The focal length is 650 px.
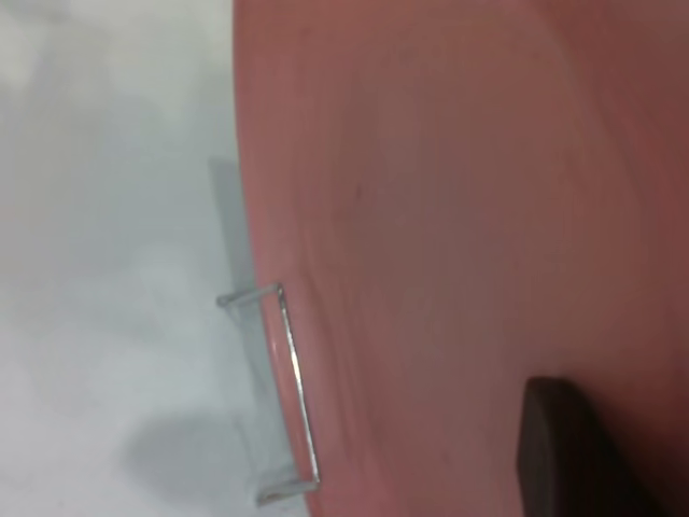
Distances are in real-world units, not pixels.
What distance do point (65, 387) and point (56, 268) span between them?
50 mm

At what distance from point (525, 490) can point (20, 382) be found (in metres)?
0.214

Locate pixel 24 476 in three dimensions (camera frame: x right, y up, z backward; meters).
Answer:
(-0.122, -0.082, -0.256)

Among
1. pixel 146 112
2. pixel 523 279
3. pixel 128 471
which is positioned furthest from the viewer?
pixel 146 112

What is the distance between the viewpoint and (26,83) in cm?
29.5

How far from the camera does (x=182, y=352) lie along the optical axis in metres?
0.283

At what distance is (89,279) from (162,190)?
51 millimetres

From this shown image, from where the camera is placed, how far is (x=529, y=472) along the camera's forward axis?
121mm

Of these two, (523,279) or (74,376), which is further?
(74,376)

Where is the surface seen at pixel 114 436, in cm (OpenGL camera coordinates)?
(-9.1, -7.0, -26.8)

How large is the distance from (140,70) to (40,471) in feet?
0.597

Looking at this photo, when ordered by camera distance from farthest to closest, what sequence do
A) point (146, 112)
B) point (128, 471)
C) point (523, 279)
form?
1. point (146, 112)
2. point (128, 471)
3. point (523, 279)

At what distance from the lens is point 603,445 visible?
99mm

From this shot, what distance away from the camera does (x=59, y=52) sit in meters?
0.303

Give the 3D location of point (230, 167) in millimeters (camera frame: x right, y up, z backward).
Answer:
(-51, 46, -311)

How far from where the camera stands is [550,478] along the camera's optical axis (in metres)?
0.100

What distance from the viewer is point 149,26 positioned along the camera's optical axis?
0.319 m

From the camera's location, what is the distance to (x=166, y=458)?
27.1 centimetres

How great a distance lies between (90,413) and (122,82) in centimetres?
15.1

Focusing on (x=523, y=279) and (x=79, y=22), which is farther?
(x=79, y=22)

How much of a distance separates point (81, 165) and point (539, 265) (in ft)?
0.726

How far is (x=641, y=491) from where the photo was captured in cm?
8.8
